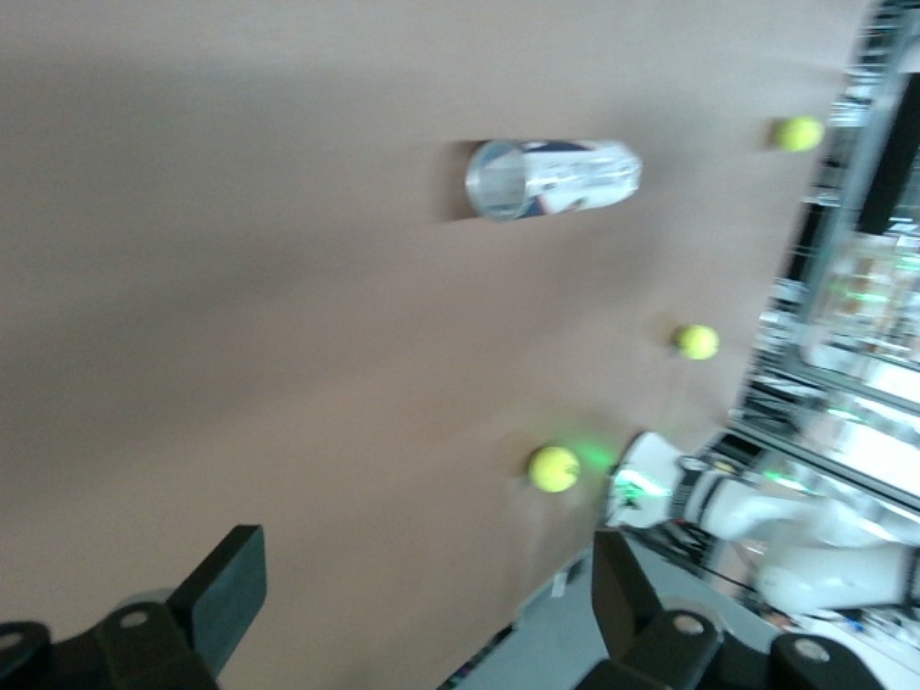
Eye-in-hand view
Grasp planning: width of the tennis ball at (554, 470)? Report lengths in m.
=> Roughly 0.073 m.
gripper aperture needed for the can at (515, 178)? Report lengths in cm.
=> Roughly 6.9 cm.
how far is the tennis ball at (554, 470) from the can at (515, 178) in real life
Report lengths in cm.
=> Roughly 45.8 cm.
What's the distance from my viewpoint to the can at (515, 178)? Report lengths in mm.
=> Roughly 531 mm.
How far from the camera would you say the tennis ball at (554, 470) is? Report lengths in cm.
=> Roughly 82.5 cm.
